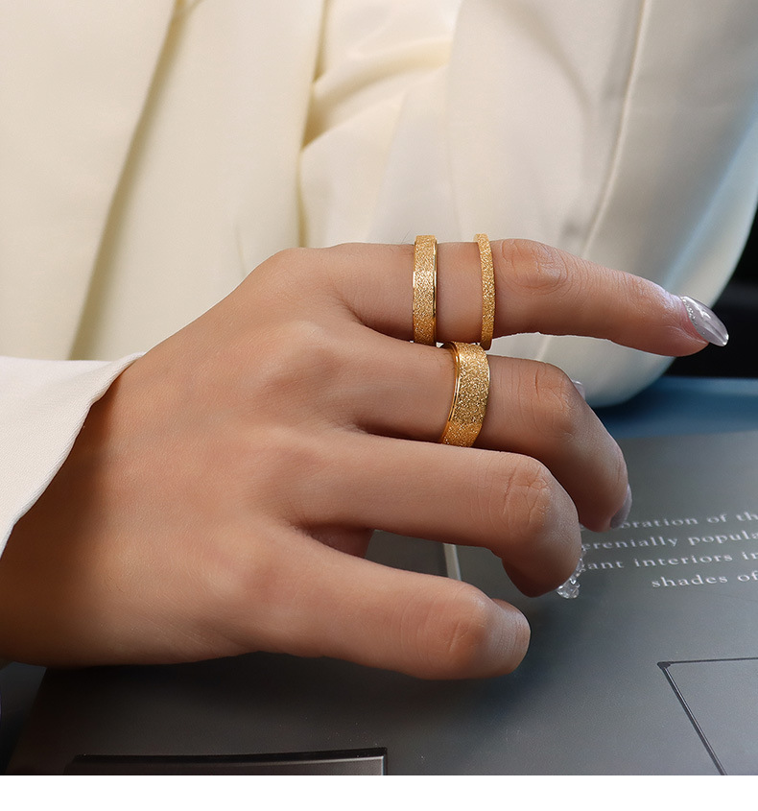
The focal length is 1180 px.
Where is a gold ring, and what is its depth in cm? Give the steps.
Pixel: (486, 291)
Endpoints: (485, 234), (488, 347)
Size in pixels = sqrt((488 - 485)^2 + (347 - 234)^2) = 113 px
Real size ≈ 1.9 cm
Distance = focal length * real size / size in pixels = 1180 * 1.9 / 113 = 19.8 cm
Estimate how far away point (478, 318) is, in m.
0.203
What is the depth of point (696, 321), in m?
0.204
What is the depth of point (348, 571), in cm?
18.5
